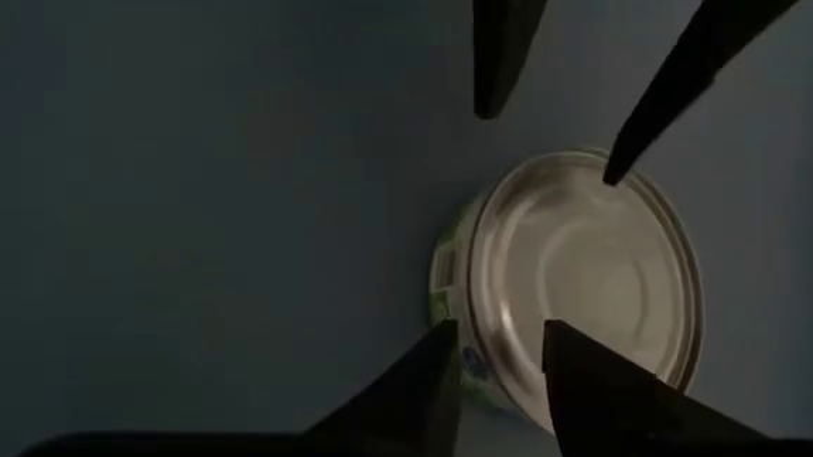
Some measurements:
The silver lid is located 4.3 centimeters from the end effector's fingertips.
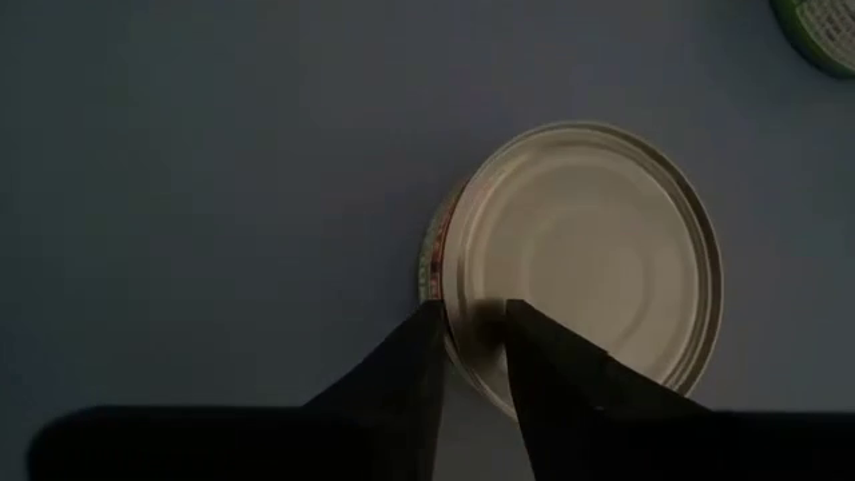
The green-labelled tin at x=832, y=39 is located 19.9 centimeters from the end effector's fingertips.
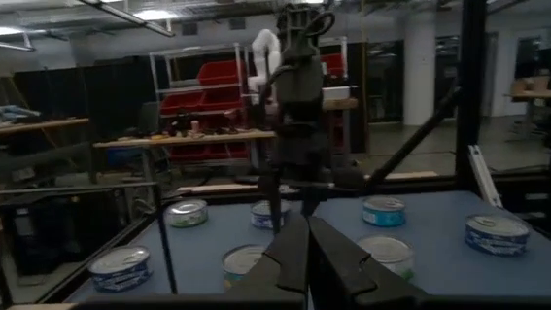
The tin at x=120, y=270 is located 42.7 centimeters from the end effector's fingertips.
